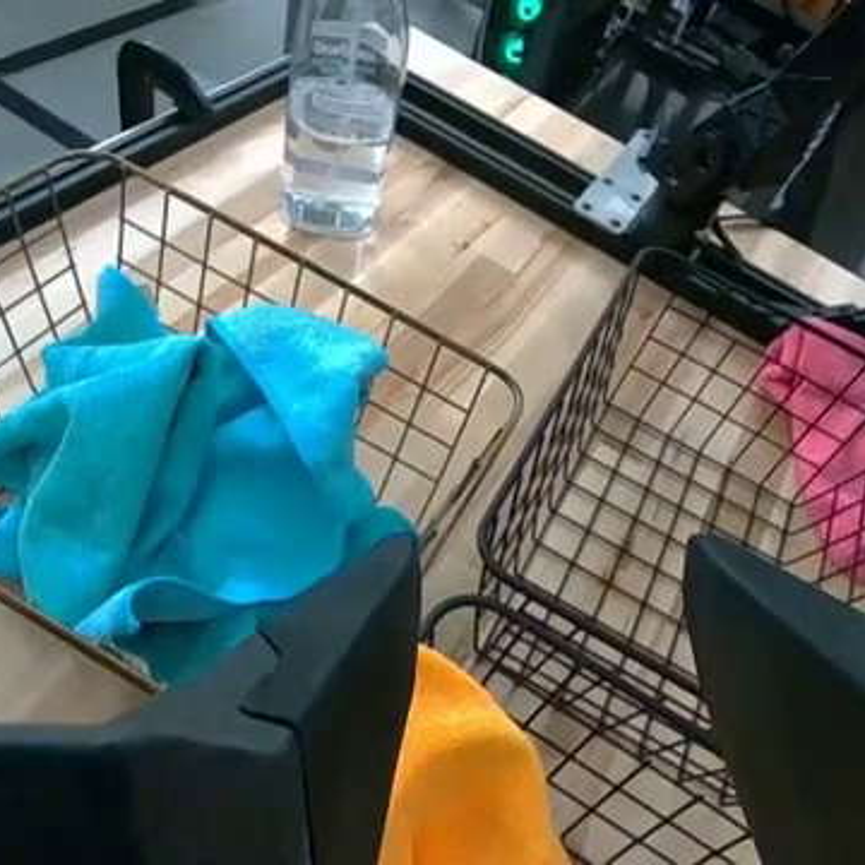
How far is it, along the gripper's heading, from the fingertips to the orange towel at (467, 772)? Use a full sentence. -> The orange towel at (467, 772) lies ahead of the gripper tips, along the gripper axis, by 107 mm.
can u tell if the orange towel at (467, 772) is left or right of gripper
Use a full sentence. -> Aligning the TCP with the orange towel at (467, 772) requires a shift to the left.
